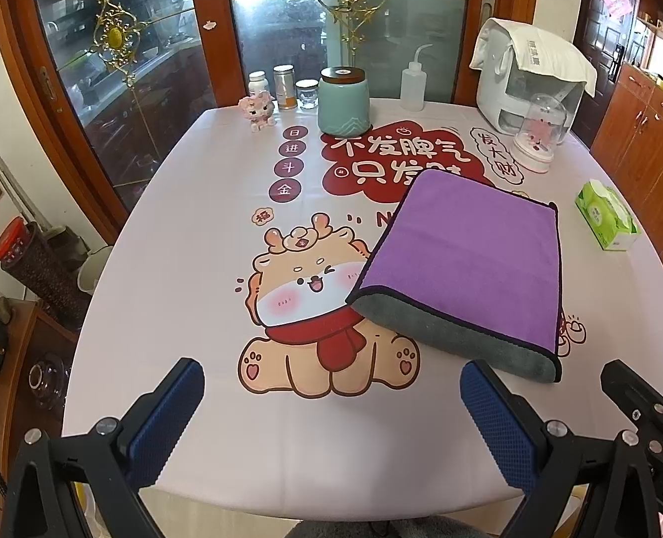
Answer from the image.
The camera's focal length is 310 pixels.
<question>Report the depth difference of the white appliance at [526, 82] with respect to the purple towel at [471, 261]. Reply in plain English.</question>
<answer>The range offset of the white appliance at [526, 82] beyond the purple towel at [471, 261] is 107 millimetres.</answer>
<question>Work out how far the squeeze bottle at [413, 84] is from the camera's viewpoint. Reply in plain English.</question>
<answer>From the lens, the squeeze bottle at [413, 84] is about 642 millimetres away.</answer>
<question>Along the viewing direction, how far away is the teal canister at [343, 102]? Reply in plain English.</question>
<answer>The camera sees the teal canister at [343, 102] at a depth of 543 millimetres.</answer>
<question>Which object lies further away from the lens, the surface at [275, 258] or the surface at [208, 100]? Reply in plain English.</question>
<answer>Between the surface at [208, 100] and the surface at [275, 258], the one that lies farther from the camera is the surface at [208, 100].</answer>
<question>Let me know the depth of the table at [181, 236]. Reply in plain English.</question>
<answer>The table at [181, 236] has a depth from the camera of 465 millimetres.</answer>
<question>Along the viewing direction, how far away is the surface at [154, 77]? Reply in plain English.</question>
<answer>The camera sees the surface at [154, 77] at a depth of 720 millimetres.</answer>
